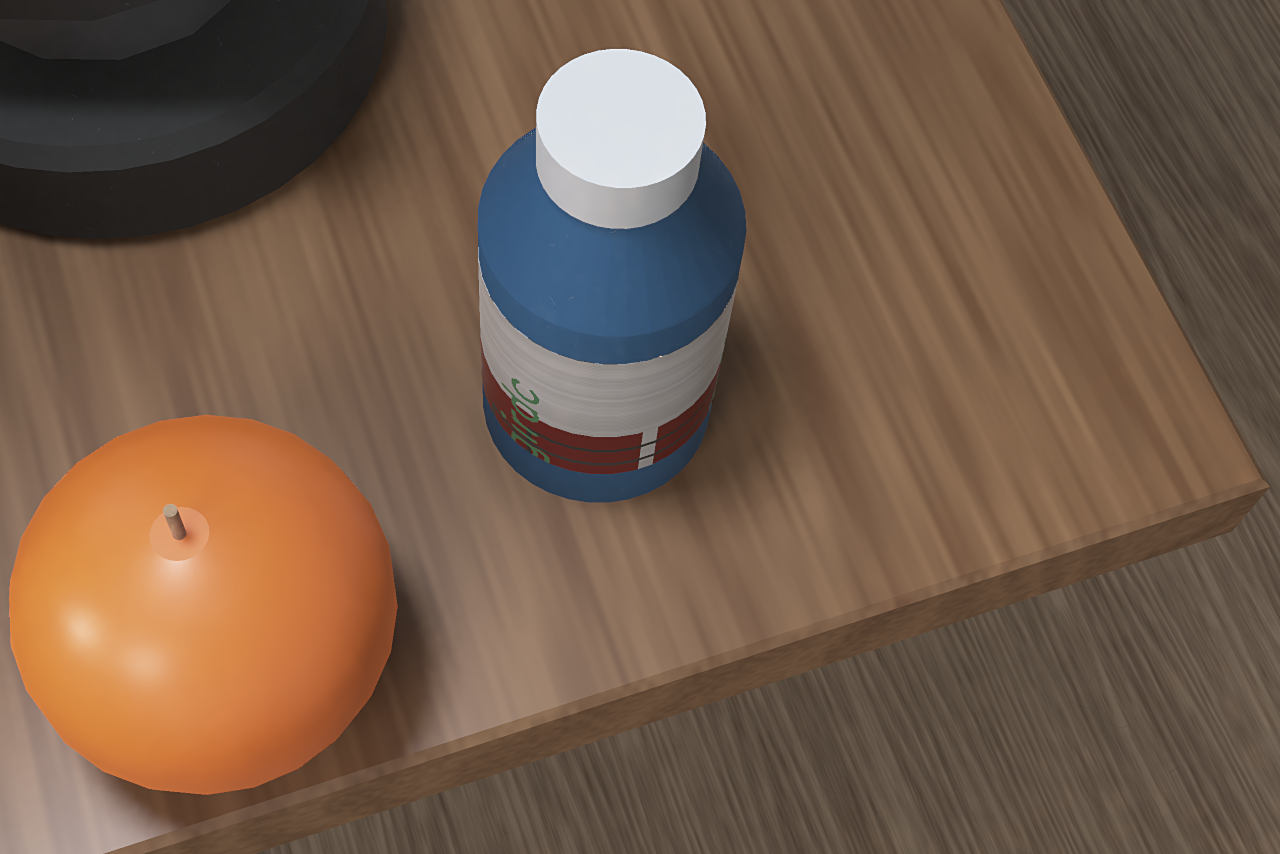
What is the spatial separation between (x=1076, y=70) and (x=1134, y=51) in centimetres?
5.5

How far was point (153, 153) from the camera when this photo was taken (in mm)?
411

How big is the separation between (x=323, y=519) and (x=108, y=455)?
1.67 inches

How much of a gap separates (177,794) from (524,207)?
0.14 meters

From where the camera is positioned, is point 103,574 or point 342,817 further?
point 342,817

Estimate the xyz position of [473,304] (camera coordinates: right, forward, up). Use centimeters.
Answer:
(-3.9, 43.6, 2.9)

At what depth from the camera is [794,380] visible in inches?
17.01

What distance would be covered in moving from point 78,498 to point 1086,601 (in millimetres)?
1058

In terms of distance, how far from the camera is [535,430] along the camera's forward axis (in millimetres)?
392

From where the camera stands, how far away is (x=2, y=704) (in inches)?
15.22

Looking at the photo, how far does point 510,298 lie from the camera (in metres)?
0.35

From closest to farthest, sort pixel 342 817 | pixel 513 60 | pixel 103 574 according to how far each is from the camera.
1. pixel 103 574
2. pixel 342 817
3. pixel 513 60

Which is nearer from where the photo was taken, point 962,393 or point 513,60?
point 962,393

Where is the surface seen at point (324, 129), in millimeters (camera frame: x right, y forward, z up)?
(-74, 441, 70)

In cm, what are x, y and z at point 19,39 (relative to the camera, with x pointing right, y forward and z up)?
(-13.7, 41.5, 8.6)

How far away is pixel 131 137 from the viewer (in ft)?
1.34

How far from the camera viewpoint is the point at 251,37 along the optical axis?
0.42 m

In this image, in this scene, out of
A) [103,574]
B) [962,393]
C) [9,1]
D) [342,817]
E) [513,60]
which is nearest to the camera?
[103,574]

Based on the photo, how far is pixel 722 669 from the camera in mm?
405

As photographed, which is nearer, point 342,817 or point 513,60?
point 342,817

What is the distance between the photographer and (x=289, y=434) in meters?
0.36

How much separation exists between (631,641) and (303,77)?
147 mm

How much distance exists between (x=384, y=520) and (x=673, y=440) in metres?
0.07
